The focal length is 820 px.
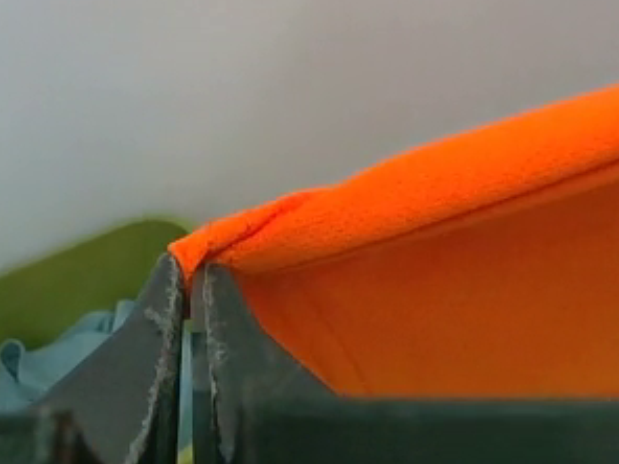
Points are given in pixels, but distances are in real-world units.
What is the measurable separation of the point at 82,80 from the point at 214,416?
0.66 meters

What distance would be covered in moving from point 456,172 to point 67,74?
0.60 metres

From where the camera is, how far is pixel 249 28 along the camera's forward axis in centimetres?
72.3

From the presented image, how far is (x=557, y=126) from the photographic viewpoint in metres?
0.15

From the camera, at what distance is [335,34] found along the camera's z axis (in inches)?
30.00

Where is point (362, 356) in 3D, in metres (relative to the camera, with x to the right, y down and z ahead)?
(0.011, 0.027, 0.188)

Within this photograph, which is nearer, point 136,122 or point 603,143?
point 603,143

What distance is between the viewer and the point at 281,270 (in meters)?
0.15

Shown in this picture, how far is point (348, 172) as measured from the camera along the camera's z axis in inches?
34.50

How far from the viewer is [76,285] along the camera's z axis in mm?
811

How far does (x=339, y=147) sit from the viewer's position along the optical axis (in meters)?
0.85

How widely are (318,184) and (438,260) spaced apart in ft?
2.27

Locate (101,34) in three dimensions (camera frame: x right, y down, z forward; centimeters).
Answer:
(-17.7, -16.8, 67.4)

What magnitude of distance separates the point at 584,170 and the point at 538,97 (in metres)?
0.79

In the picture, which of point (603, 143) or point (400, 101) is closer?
point (603, 143)

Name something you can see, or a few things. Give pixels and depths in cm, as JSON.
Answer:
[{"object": "blue-ish garment", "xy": [53, 356], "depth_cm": 81.1}]

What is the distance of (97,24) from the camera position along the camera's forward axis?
66.5cm
